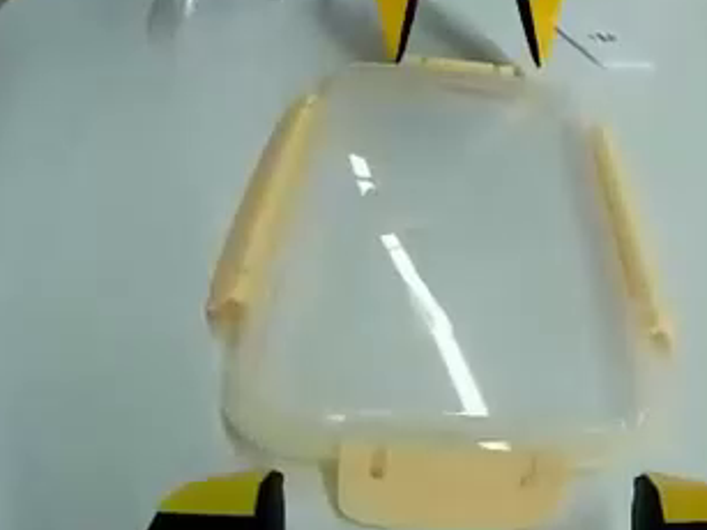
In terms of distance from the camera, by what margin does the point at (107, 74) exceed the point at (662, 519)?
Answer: 22.0 cm
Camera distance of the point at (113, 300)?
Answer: 17.7 cm
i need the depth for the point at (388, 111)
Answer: 24.4 cm
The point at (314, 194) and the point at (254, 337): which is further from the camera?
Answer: the point at (314, 194)
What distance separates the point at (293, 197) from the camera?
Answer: 20.6 cm
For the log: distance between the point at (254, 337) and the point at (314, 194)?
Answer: 7.1 cm
